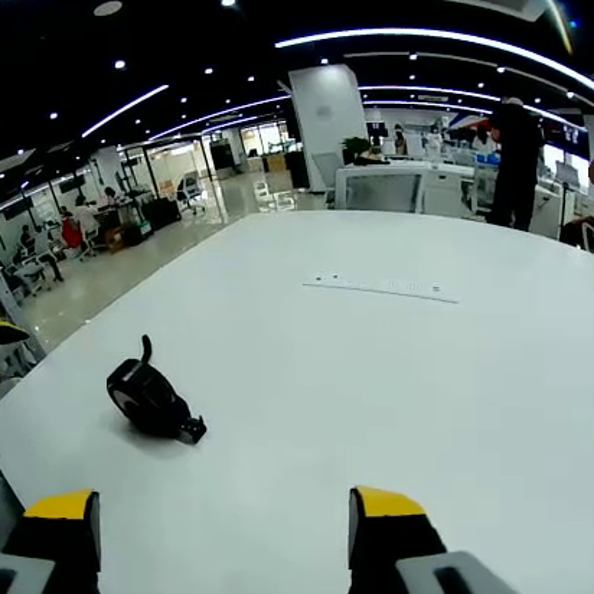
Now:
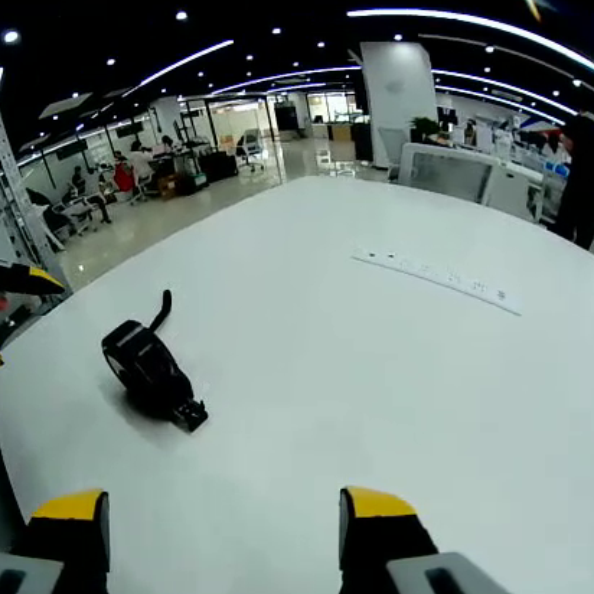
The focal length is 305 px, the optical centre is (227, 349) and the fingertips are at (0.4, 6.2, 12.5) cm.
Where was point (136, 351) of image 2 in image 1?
[141, 382]
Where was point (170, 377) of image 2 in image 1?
[171, 402]
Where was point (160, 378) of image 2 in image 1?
[164, 403]
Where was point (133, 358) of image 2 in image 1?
[140, 388]
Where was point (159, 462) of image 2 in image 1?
[167, 475]
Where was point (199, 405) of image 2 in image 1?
[198, 421]
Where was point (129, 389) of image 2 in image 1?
[132, 420]
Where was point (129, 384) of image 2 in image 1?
[133, 414]
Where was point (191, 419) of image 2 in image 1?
[194, 432]
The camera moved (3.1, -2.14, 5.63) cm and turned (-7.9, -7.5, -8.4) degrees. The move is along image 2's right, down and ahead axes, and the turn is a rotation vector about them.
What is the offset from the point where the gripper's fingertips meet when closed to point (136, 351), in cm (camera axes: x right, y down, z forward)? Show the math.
Same point in image 1: (141, 382)
Lens distortion: small
With the camera's turn undone = (141, 382) rotated by (7.9, 7.5, 8.4) degrees = (182, 330)
Shift in x = 182 - 136 = 46 px
Pixels from centre = 182 - 227 = -45 px
Depth = (focal length * move right - pixels from centre * move ahead) / shift = (305 * 3.1 - (-45) * 5.63) / 46 = (945.5 - (-253.35)) / 46 = 1198.85 / 46 = 26.1 cm
Right of the camera ~ -8.0 cm
Down from the camera ~ 0.1 cm
Offset = (right, down, depth) - fingertips = (-8.0, 0.1, 26.1) - (0.4, 6.2, 12.5) = (-8.4, -6.1, 13.6) cm
Is that point where the fingertips would close? no
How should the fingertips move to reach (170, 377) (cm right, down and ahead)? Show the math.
Same point in image 1: (171, 402)
Lens distortion: small
With the camera's turn undone = (171, 402) rotated by (7.9, 7.5, 8.4) degrees = (208, 353)
Shift in x = 208 - 170 = 38 px
Pixels from centre = 208 - 227 = -19 px
Depth = (focal length * move right - pixels from centre * move ahead) / shift = (305 * 3.1 - (-19) * 5.63) / 38 = (945.5 - (-106.97)) / 38 = 1052.47 / 38 = 27.7 cm
Right of the camera = (x - centre x) * depth / focal length = (170 - 227) * 27.7 / 305 = -5.2 cm
Down from the camera = (y - centre y) * depth / focal length = (377 - 349) * 27.7 / 305 = 2.5 cm
Offset = (right, down, depth) - fingertips = (-5.2, 2.5, 27.7) - (0.4, 6.2, 12.5) = (-5.6, -3.7, 15.2) cm
Is that point where the fingertips would close? no
